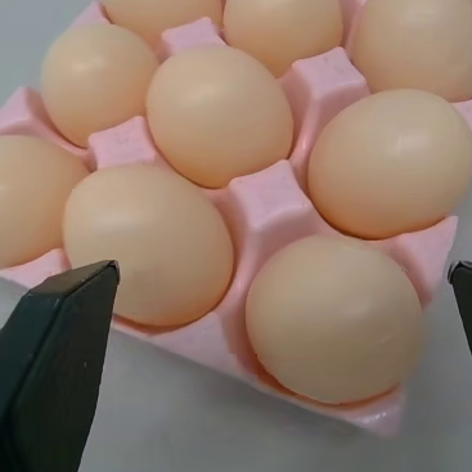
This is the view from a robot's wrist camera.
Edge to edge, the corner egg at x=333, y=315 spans 3.8cm.
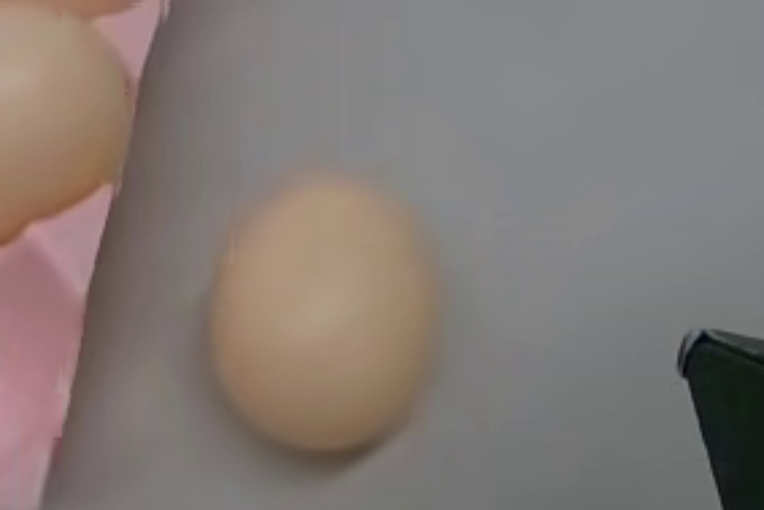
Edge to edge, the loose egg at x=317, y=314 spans 3.5cm.
